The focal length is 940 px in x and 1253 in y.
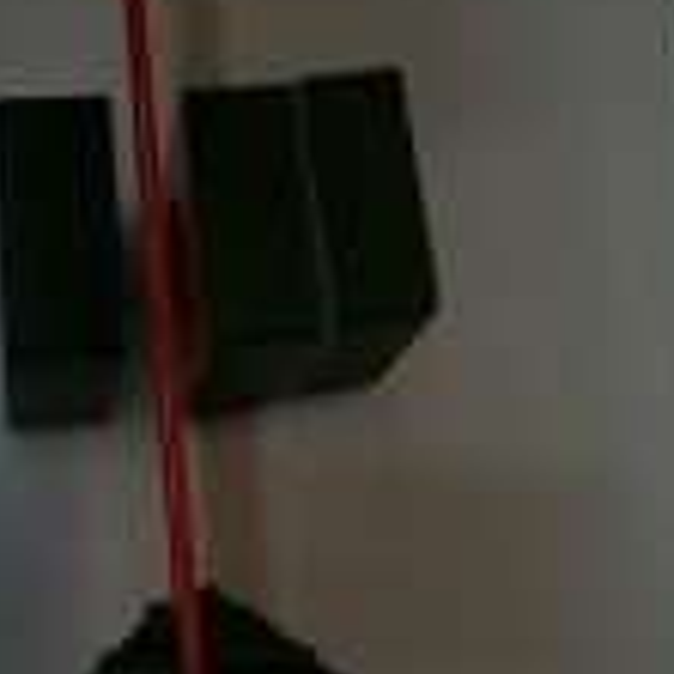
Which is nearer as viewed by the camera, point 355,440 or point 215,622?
point 215,622

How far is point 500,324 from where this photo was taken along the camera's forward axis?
0.188 m

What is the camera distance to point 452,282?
18.8cm

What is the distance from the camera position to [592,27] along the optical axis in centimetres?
21.0

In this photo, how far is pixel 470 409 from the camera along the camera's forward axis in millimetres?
183

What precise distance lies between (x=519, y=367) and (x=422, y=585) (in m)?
0.038

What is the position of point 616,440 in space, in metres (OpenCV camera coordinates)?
(0.052, 0.015, 0.189)

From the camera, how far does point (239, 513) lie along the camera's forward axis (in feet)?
0.547

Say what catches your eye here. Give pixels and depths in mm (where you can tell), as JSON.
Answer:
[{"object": "knife", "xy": [154, 264]}, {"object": "single block", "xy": [51, 251], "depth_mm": 135}]

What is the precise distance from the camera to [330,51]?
0.194 meters

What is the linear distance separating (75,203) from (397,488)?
72 millimetres

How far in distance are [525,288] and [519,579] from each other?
0.043 metres

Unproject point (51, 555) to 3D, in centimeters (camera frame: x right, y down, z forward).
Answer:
(-4.9, 2.8, 15.5)

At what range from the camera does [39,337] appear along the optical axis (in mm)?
131

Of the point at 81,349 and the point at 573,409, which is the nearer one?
the point at 81,349

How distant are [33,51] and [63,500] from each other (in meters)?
0.065

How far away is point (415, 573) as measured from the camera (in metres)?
0.172
